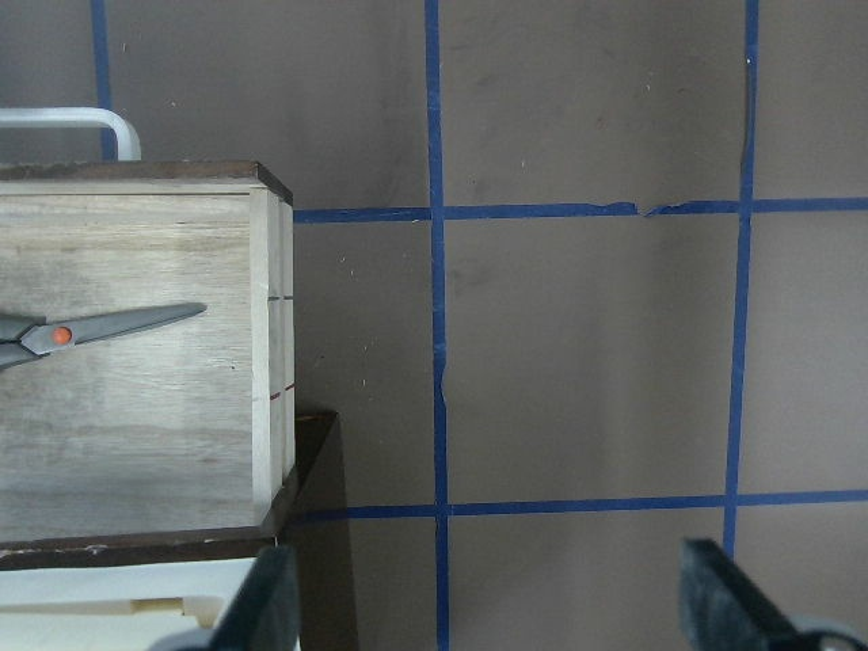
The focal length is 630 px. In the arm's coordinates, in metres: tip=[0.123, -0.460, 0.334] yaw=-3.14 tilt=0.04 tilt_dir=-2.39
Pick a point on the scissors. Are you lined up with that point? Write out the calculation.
Scissors: pixel (29, 339)
Where the gripper would land: (443, 368)
Gap right in the picture: about -0.243 m
Gap up in the picture: about 0.040 m
Picture right, in the arm's axes = (cos(yaw), sin(yaw)) = (cos(-3.14), sin(-3.14)) = (-1.000, -0.002)
Picture up, in the arm's axes = (-sin(yaw), cos(yaw)) = (0.002, -1.000)
Move = gap right * picture right + gap up * picture up = -0.243 * (-1.000, -0.002) + 0.040 * (0.002, -1.000) = (0.243, -0.040) m
New position = tip + move = (0.123, -0.460) + (0.243, -0.040) = (0.366, -0.500) m
Length of the move = sqrt(0.243^2 + (-0.040)^2) = 0.246 m
Lined up (within 0.02 m)? 0.246 >= 0.02, so no
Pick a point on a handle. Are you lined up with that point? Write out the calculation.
Handle: pixel (76, 115)
Where the gripper would land: (443, 368)
Gap right in the picture: about -0.194 m
Gap up in the picture: about 0.160 m
Picture right, in the arm's axes = (cos(yaw), sin(yaw)) = (cos(-3.14), sin(-3.14)) = (-1.000, -0.002)
Picture up, in the arm's axes = (-sin(yaw), cos(yaw)) = (0.002, -1.000)
Move = gap right * picture right + gap up * picture up = -0.194 * (-1.000, -0.002) + 0.160 * (0.002, -1.000) = (0.194, -0.160) m
New position = tip + move = (0.123, -0.460) + (0.194, -0.160) = (0.317, -0.620) m
Length of the move = sqrt(0.194^2 + (-0.160)^2) = 0.251 m
Lined up (within 0.02 m)? 0.251 >= 0.02, so no
